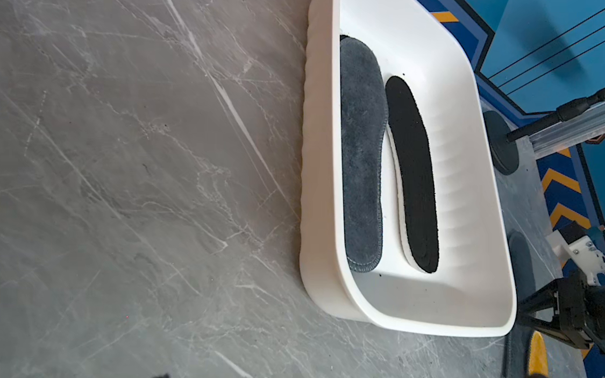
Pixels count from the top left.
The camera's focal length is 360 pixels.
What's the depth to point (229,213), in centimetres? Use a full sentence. The range from the camera to point (229,213) is 27.6 cm.
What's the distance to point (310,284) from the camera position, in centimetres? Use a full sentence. Point (310,284) is at a depth of 27.3 cm.
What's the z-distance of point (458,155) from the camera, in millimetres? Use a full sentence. Point (458,155) sits 430 mm from the camera.
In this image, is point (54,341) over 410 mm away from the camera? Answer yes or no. no
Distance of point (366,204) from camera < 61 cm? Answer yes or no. yes
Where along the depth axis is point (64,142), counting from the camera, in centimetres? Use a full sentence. Measured from the camera, point (64,142) is 23.2 cm away.
